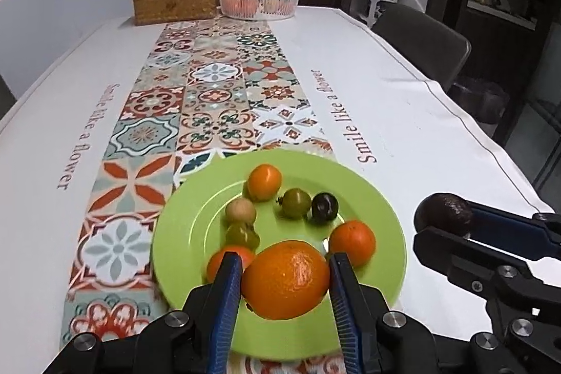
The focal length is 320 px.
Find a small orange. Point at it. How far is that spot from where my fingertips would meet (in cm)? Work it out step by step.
Where the fingertips would meet: at (284, 262), depth ≈ 13.1 cm
Small orange: at (352, 238), depth ≈ 24.5 cm
Ahead = object depth − fingertip depth = 24.5 − 13.1 = 11.4 cm
Right of the fingertips ≈ 5.4 cm
Down from the fingertips ≈ 1.2 cm
Total distance = √(ahead² + right² + down²) = √(11.4² + 5.4² + 1.2²) = 12.7 cm
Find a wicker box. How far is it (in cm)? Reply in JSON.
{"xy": [184, 2], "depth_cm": 78.8}
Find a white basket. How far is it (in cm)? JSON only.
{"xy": [272, 2], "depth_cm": 82.0}
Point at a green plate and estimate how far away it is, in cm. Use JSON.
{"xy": [190, 229], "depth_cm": 26.9}
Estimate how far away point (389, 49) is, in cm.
71.2
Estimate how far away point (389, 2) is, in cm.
179.3
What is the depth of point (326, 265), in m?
0.119
